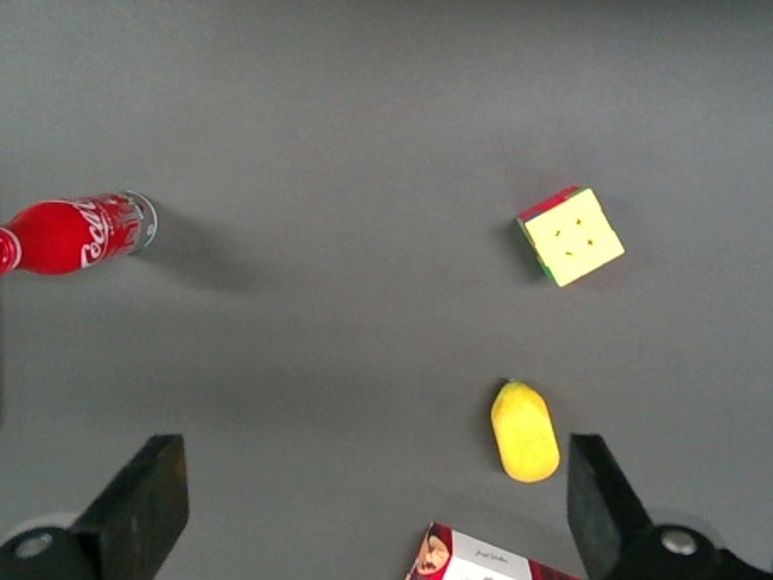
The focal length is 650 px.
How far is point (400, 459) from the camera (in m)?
0.559
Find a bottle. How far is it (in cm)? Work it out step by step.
Pixel: (56, 238)
Opposite edges: (51, 201), (58, 273)
Span in pixels = sqrt((58 - 51)**2 + (273 - 201)**2) = 72 px
True span ~ 4.7 cm
Distance = focal length * true span / span in pixels = 650 * 4.7 / 72 = 42.4 cm
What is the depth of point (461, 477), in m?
0.561
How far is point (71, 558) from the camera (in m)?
0.094
